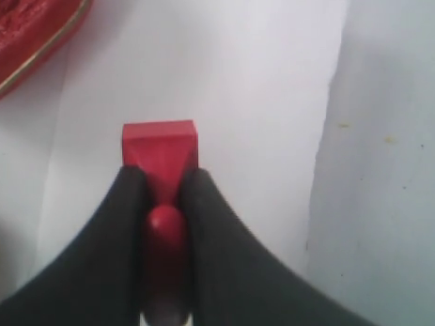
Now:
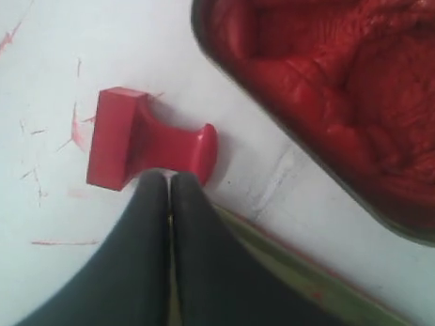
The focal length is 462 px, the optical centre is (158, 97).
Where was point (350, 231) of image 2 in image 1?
out of view
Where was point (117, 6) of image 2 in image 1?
out of view
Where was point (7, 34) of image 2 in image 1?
out of view
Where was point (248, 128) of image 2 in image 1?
out of view
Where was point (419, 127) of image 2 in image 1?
out of view
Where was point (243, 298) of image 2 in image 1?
on the gripper
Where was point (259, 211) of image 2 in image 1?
out of view
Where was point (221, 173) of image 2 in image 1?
out of view
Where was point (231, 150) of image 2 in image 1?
out of view
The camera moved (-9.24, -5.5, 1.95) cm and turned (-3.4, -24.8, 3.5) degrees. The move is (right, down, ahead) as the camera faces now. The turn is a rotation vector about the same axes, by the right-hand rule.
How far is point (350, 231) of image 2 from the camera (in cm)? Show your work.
Same point in image 1: out of view, so can't triangulate
Depth ~ 19.1 cm
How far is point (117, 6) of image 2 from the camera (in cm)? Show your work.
Same point in image 1: out of view, so can't triangulate
Depth ~ 22.2 cm
